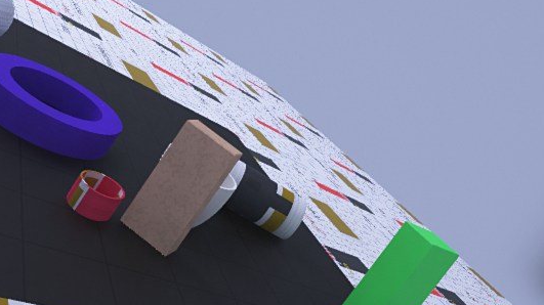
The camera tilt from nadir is 79 deg.
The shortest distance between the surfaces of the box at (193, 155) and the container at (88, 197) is 0.6 centimeters.
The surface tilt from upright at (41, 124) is 0 deg.
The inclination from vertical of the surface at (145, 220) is 0 deg.
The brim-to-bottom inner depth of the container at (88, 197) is 1.6 centimeters.
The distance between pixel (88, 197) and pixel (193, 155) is 6.9 centimeters.
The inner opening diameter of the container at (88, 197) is 2.9 centimeters.
